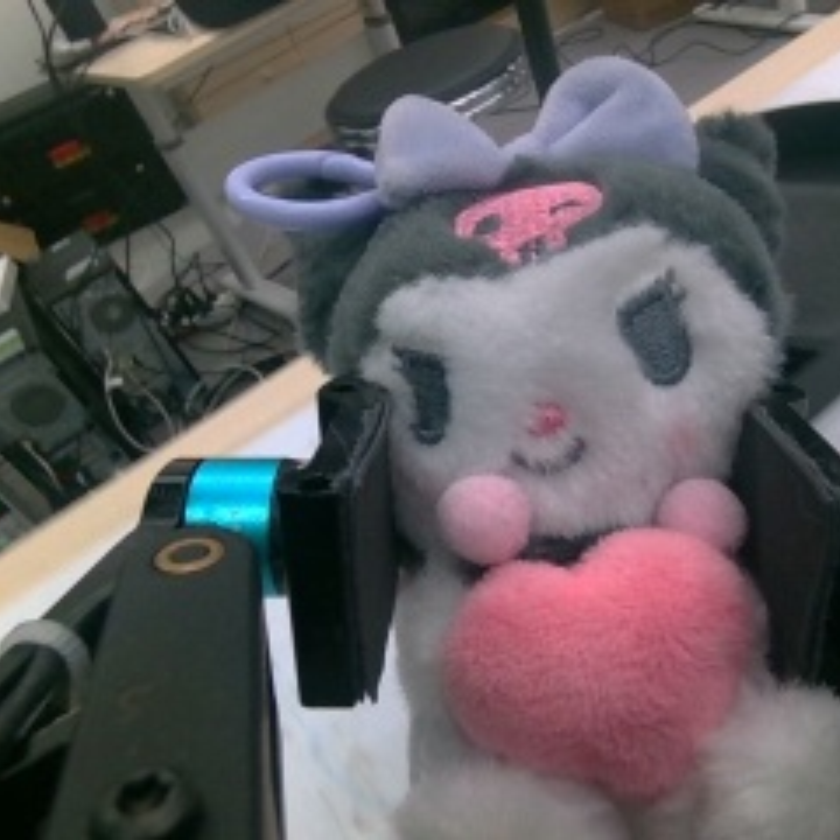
what move in the camera's directions, left/right, up/down and forward/back, gets the little plush toy seen at <540, 288> to where the pink heart seen at <603, 645> is? (in inches) Use signs: + is left and down and forward. Answer in JSON.
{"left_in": -0.2, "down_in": 1.7, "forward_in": -0.7}
If the gripper fingers can only open to 3 in, is the pink heart too wide to fit between them? Answer in JSON.
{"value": false}
